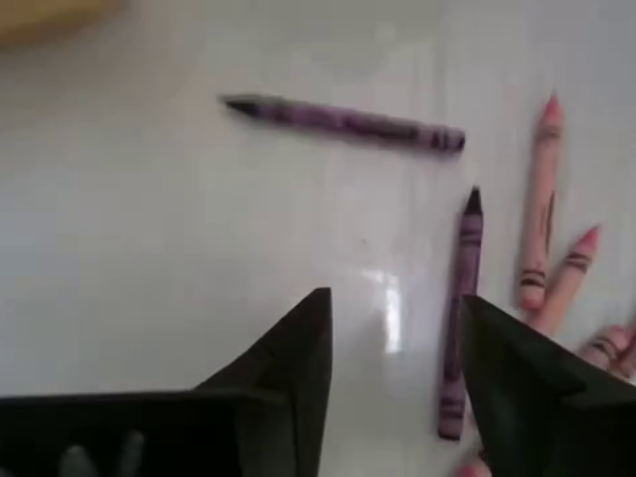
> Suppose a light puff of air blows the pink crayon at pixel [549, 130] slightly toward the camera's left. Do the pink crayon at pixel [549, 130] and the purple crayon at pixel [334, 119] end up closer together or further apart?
closer together
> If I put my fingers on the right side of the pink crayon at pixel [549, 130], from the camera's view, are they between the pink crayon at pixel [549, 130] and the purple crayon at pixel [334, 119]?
no
